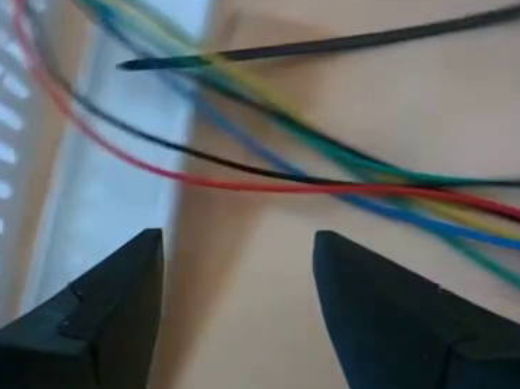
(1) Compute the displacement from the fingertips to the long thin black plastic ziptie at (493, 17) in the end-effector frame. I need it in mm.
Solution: right 97 millimetres, up 51 millimetres, forward 78 millimetres
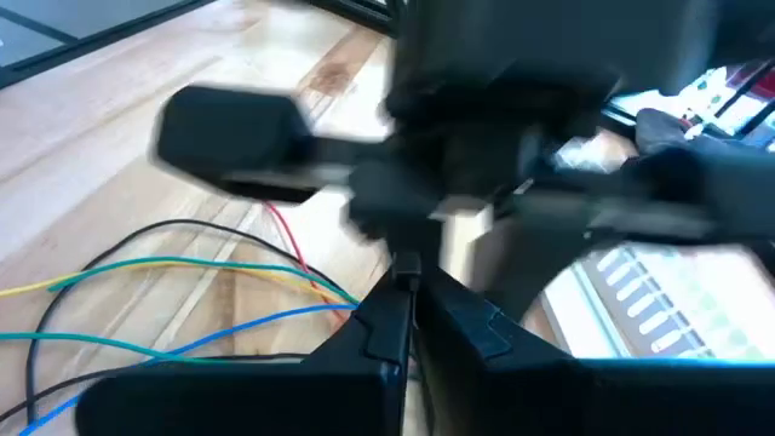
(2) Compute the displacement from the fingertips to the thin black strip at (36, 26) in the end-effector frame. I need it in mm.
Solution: left 315 millimetres, up 88 millimetres, forward 273 millimetres
